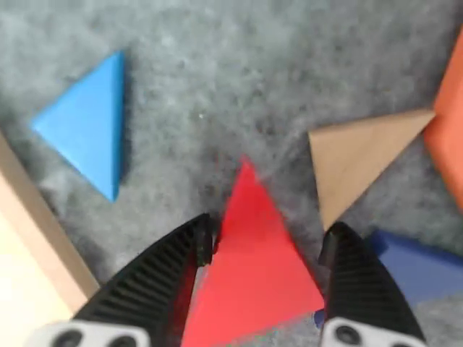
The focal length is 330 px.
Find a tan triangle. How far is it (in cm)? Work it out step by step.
Position in the image: (354, 156)
Edges: (331, 125), (381, 173)
Apparent size = √((381 - 331)² + (173 - 125)²) = 69 px
True size ≈ 2.1 cm
Depth = focal length · true size / apparent size = 330 · 2.1 / 69 = 10.0 cm
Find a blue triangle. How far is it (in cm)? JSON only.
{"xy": [87, 126], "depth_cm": 9.6}
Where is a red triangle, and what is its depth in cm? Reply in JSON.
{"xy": [253, 277], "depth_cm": 12.4}
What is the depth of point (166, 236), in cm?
10.6
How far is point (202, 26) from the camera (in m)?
0.091
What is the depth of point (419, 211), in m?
0.115
